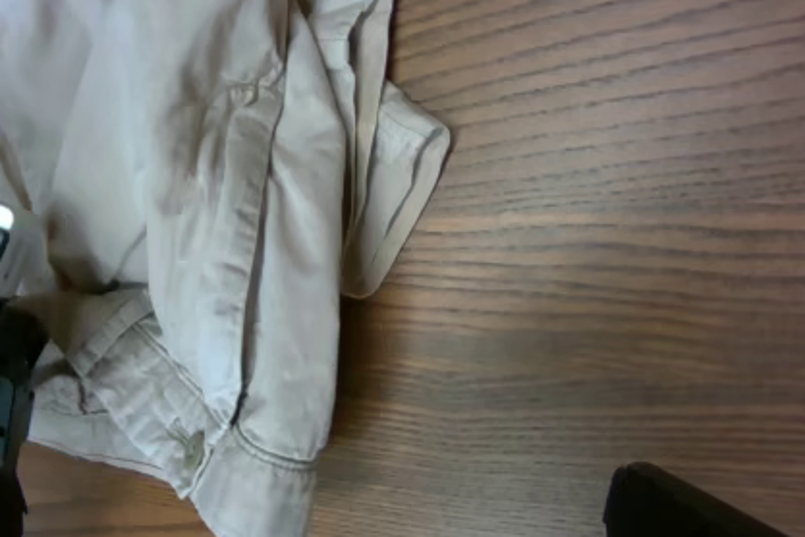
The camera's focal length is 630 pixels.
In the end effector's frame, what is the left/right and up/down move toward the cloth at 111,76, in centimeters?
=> left: 10.5, up: 2.6
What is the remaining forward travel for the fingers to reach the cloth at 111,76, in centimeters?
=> 25.9
